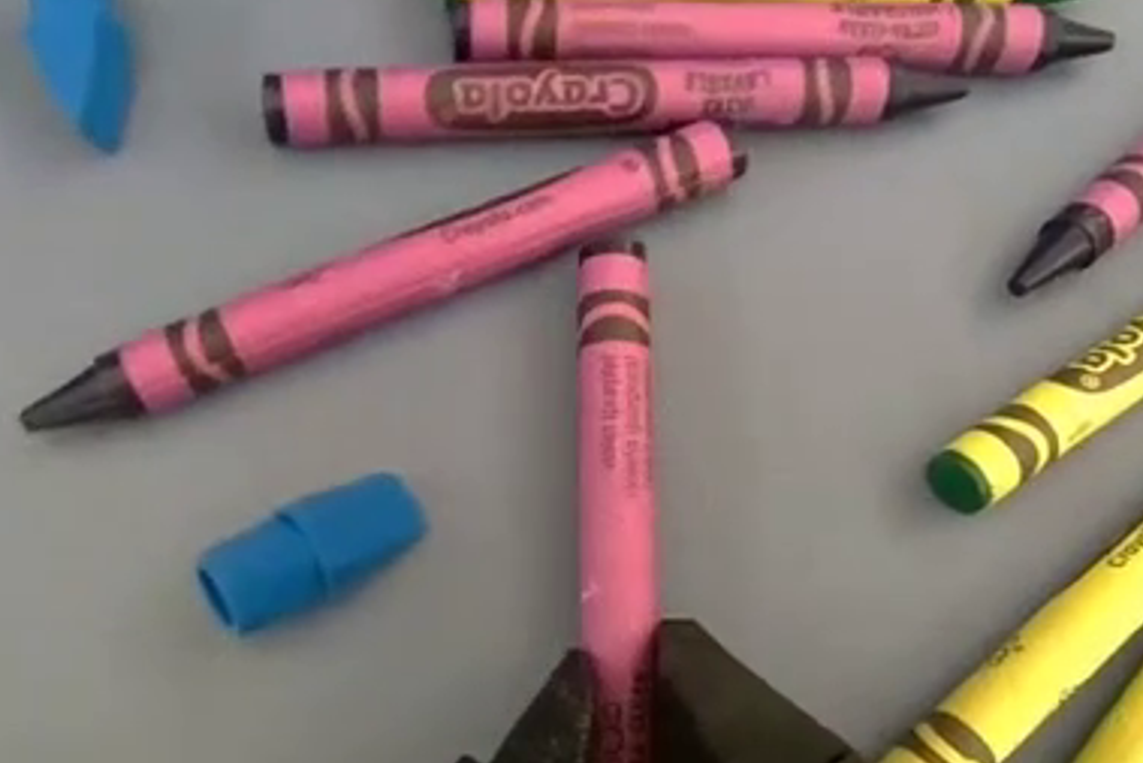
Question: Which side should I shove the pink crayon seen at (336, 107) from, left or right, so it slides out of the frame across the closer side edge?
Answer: right

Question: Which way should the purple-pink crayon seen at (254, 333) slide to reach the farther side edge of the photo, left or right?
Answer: right

